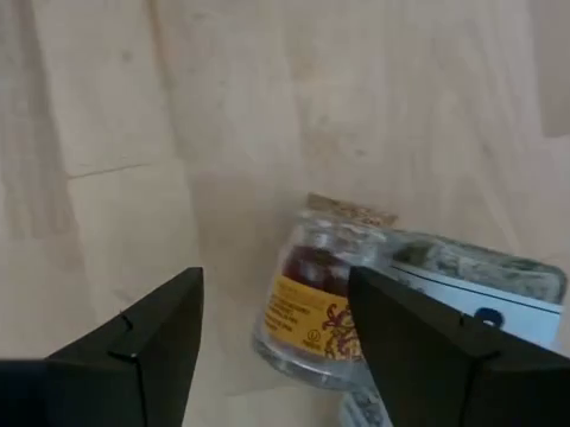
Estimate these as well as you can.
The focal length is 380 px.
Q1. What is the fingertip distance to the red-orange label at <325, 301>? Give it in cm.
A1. 1.9

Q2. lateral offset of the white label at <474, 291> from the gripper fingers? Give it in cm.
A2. right 5.7

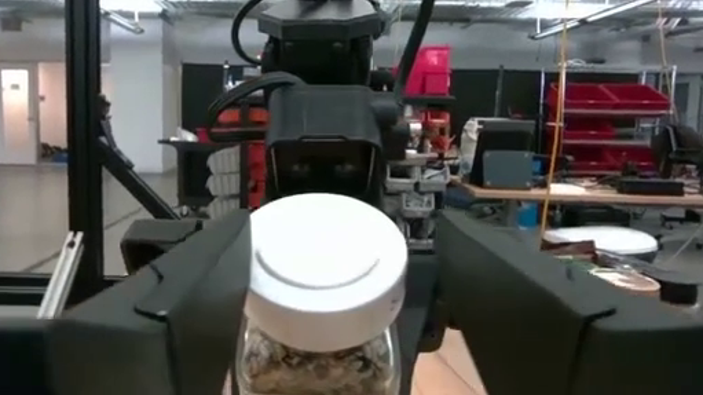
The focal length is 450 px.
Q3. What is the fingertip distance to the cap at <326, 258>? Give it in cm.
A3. 0.8

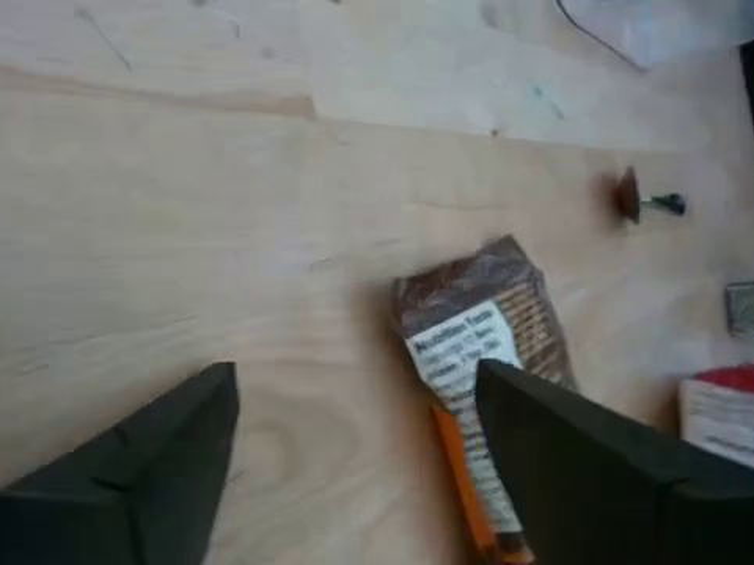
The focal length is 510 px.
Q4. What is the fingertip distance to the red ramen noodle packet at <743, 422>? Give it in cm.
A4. 21.1

